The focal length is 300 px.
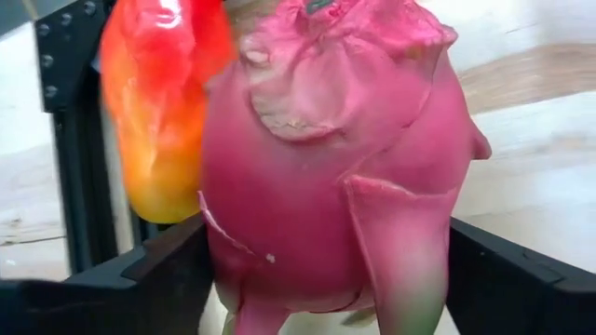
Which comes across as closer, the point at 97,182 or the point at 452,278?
the point at 452,278

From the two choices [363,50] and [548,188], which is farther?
[548,188]

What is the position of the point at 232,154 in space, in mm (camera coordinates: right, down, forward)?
(-17, -4, 77)

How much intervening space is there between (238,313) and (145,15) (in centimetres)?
12.5

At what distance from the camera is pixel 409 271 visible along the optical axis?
0.228ft

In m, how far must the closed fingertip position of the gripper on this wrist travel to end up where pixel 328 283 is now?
0.03

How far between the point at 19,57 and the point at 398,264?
0.29m

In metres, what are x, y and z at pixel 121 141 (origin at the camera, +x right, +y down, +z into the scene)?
(-0.083, -0.013, 0.139)

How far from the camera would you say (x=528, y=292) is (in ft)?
0.20

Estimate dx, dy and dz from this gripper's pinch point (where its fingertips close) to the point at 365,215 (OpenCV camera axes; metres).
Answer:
(0.005, -0.009, -0.040)

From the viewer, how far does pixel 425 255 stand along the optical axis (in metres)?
0.07

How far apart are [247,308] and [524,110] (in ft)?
0.43

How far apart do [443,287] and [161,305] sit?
6.7cm

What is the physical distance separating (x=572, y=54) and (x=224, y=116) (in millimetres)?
136

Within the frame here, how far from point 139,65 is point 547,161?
0.17 meters

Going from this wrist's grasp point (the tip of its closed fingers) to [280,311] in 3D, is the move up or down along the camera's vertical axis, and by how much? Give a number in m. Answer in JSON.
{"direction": "down", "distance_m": 0.023}

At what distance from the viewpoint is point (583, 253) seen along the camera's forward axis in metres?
0.12

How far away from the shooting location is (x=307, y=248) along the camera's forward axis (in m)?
0.07

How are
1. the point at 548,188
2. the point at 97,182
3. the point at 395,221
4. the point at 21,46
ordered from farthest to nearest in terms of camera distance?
1. the point at 21,46
2. the point at 97,182
3. the point at 548,188
4. the point at 395,221

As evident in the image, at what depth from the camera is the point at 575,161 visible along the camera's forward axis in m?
0.12

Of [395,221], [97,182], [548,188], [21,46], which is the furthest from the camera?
[21,46]

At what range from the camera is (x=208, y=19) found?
133 mm

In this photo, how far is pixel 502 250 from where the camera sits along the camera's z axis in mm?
72

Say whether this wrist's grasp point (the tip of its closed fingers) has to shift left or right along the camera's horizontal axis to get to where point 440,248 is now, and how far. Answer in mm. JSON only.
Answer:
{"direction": "right", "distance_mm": 24}

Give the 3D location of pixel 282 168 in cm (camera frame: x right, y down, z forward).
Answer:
(-0.4, 0.0, 7.2)

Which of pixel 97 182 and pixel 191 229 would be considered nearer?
pixel 191 229

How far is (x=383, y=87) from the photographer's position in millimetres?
69
